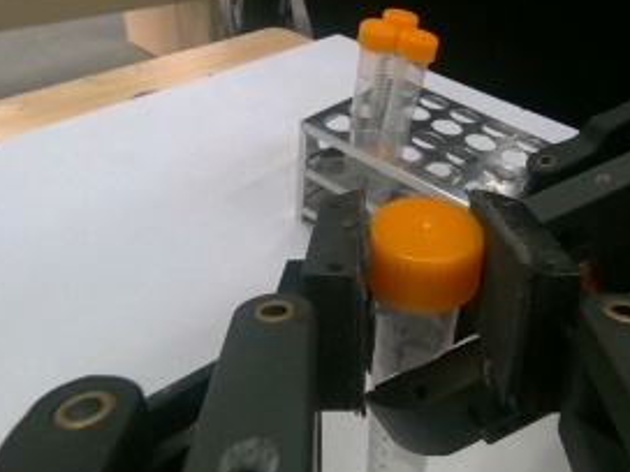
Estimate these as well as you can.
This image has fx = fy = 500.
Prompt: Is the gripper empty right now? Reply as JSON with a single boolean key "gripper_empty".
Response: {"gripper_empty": false}

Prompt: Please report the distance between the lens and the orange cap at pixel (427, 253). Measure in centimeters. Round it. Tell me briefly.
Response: 9 centimetres.

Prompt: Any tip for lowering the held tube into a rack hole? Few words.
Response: Keep it upright, lower slowly, don't squeeze hard.

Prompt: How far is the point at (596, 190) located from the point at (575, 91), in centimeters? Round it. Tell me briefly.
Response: About 102 centimetres.

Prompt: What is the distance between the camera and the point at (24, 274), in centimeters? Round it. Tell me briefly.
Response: 29 centimetres.

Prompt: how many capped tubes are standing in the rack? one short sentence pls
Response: There are three capped tubes in the rack.

